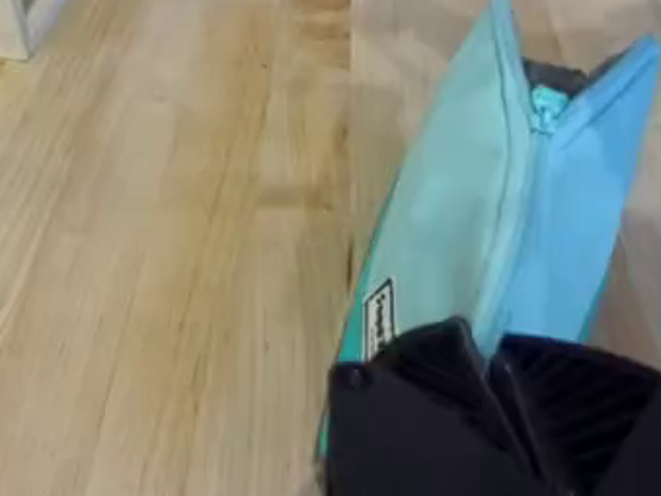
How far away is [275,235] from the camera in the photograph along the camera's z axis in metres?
0.333

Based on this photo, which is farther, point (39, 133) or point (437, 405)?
point (39, 133)

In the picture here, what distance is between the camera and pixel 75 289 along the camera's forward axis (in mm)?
301

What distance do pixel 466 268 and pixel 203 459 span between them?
0.393 ft

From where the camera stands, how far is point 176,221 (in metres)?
0.332

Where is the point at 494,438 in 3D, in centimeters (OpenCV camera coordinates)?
(3.0, 3.5, 13.2)

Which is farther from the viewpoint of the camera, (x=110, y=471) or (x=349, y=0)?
(x=349, y=0)

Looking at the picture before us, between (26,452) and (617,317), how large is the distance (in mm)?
254

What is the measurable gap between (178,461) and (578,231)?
0.537ft

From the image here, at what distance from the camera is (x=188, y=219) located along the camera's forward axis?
0.334 meters

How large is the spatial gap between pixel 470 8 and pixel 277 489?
36.0 cm

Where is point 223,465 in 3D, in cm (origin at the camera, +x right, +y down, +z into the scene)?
(-3.9, 8.0, 25.7)

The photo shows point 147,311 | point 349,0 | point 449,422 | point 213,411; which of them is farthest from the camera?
point 349,0

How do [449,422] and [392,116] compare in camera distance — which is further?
[392,116]

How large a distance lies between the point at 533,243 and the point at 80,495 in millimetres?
175

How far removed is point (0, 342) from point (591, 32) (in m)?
0.411

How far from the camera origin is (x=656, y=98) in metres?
0.442

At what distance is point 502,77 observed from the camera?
260 millimetres

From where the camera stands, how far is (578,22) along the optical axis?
0.493 m

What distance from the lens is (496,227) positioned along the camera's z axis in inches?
8.61

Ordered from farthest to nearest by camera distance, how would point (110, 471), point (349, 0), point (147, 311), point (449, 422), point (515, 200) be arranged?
point (349, 0), point (147, 311), point (110, 471), point (515, 200), point (449, 422)

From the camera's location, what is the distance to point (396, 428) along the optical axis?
0.127m

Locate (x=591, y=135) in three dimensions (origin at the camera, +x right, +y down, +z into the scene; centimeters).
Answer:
(9.1, -3.9, 25.2)
